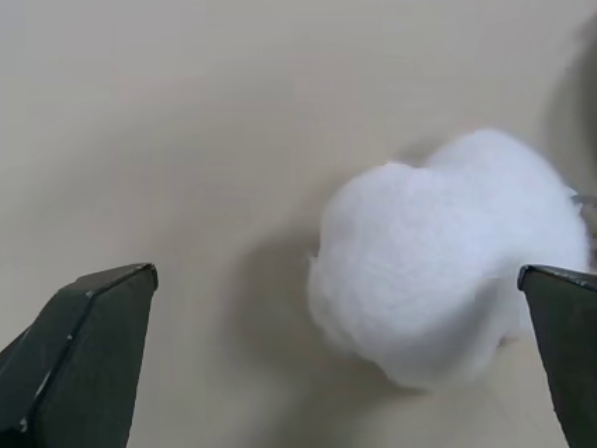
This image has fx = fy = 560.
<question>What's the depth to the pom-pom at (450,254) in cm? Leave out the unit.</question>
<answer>10.9</answer>
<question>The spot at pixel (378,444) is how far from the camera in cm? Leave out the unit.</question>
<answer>12.6</answer>
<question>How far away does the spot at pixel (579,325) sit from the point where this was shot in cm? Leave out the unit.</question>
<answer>8.4</answer>
